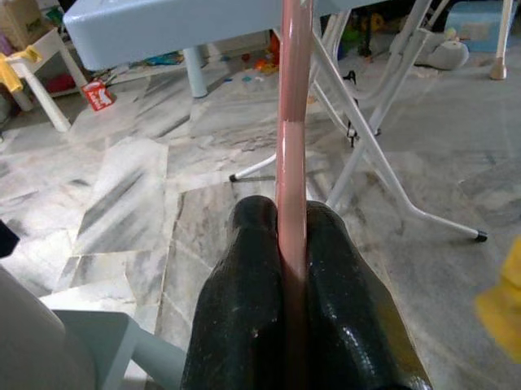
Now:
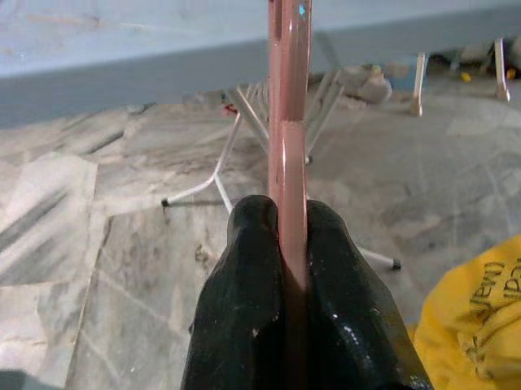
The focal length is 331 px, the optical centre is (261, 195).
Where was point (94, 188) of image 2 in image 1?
[167, 168]
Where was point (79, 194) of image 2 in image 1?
[153, 173]
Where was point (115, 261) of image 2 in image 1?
[189, 232]
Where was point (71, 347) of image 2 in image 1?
[156, 307]
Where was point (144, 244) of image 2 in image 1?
[215, 217]
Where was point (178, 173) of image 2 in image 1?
[244, 150]
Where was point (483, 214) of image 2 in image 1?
out of view
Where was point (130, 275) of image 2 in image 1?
[204, 245]
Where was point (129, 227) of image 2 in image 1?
[201, 202]
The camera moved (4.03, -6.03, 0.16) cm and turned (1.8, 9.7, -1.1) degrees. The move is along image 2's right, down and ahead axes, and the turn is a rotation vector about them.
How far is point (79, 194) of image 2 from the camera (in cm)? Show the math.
Match in image 1: (153, 173)
Lens distortion: small
Corrected for the turn = (153, 173) rotated by (-1.8, -9.7, 1.1) degrees = (87, 179)
Shift in y = 179 − 194 = -15 px
Pixels from centre = 179 − 195 = -16 px
Depth = (focal length × move down − pixels from centre × move ahead) ÷ shift = (331 × (-6.03) − (-16) × 0.16) ÷ (-15) = (-1995.93 − (-2.56)) ÷ (-15) = -1993.37 ÷ (-15) = 132.9 cm
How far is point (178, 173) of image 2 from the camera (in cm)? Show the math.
Match in image 1: (244, 150)
Lens distortion: small
Corrected for the turn = (244, 150) rotated by (-1.8, -9.7, 1.1) degrees = (188, 159)
Shift in y = 159 − 173 = -14 px
Pixels from centre = 159 − 195 = -36 px
Depth = (focal length × move down − pixels from centre × move ahead) ÷ shift = (331 × (-6.03) − (-36) × 0.16) ÷ (-14) = (-1995.93 − (-5.76)) ÷ (-14) = -1990.17 ÷ (-14) = 142.2 cm
